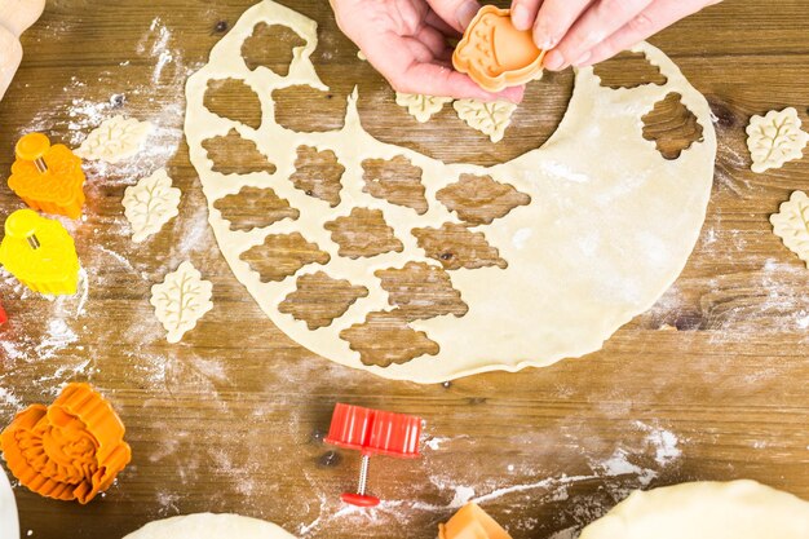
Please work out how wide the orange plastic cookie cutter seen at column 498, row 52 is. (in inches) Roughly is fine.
2 inches
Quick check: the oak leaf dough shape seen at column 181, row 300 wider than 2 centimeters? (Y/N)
Y
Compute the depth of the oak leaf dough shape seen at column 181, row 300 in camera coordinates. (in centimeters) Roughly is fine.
76 centimeters
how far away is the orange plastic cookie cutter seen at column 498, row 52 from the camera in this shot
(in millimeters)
719 millimeters
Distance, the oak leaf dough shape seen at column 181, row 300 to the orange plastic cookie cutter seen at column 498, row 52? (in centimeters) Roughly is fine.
25 centimeters
